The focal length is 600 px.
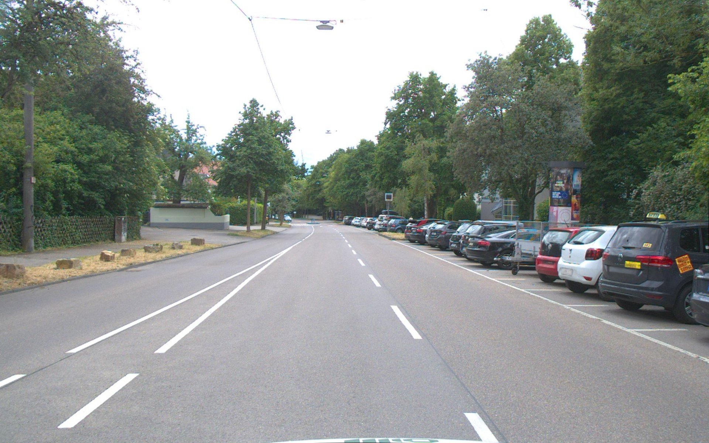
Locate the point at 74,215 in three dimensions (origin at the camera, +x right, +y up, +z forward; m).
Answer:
(-11.88, 0.12, 24.74)

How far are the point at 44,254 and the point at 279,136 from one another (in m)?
35.9

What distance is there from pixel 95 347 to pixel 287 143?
1928 inches

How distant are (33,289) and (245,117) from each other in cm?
3331

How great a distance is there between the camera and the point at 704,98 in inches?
901

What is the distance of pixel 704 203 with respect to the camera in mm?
26269

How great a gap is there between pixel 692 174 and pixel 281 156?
28.1 m

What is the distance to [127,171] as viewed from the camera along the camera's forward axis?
2844cm

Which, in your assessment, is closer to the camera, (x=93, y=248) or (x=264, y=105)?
(x=93, y=248)

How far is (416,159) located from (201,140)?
66.1ft

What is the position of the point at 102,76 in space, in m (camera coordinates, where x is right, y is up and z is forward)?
(-11.09, 5.81, 25.69)

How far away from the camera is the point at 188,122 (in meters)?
54.3

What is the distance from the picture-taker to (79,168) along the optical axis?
79.0 ft

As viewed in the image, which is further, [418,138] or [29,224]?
[418,138]

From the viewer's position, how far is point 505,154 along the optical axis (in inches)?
1265

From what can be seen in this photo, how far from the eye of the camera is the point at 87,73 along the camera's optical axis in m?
13.4

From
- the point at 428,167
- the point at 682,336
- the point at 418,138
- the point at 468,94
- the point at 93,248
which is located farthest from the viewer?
the point at 418,138

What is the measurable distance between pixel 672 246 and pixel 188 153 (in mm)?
49391

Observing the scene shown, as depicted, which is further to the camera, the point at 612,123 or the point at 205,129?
the point at 205,129

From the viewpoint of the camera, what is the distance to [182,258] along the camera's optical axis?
2250 centimetres

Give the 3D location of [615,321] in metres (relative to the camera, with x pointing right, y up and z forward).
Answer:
(4.15, -1.60, 9.68)

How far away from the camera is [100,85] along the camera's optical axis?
2649 centimetres

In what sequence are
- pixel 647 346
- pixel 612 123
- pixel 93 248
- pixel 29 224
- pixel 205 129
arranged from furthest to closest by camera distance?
1. pixel 205 129
2. pixel 612 123
3. pixel 93 248
4. pixel 29 224
5. pixel 647 346
